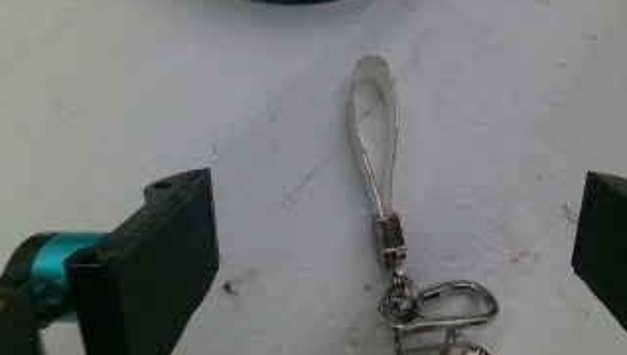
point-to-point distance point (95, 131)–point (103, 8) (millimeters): 70
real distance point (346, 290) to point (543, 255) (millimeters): 84
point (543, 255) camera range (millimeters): 170
